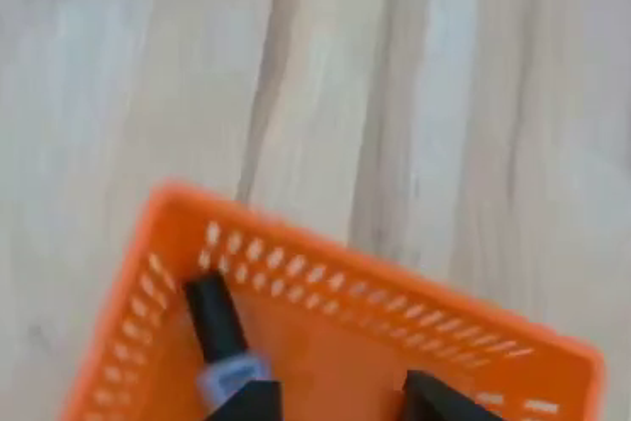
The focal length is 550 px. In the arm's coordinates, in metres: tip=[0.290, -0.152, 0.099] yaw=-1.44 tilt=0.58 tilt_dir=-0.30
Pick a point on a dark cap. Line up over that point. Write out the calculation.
Dark cap: at (226, 352)
Spot straight below the gripper: (246, 391)
Error right in the image ≈ -0.011 m
Error up in the image ≈ 0.013 m
Image right, in the arm's axes = (cos(yaw), sin(yaw)) = (cos(-1.44), sin(-1.44)) = (0.130, -0.991)
Image up, in the arm's axes = (-sin(yaw), cos(yaw)) = (0.991, 0.130)
Move = error right * image right + error up * image up = -0.011 * (0.130, -0.991) + 0.013 * (0.991, 0.130) = (0.011, 0.013) m
Target = tip + move = (0.290, -0.152) + (0.011, 0.013) = (0.301, -0.139) m
Distance to move = sqrt(0.011^2 + 0.013^2) = 0.017 m
Already lined up (within 0.02 m)? 0.017 < 0.02, so yes
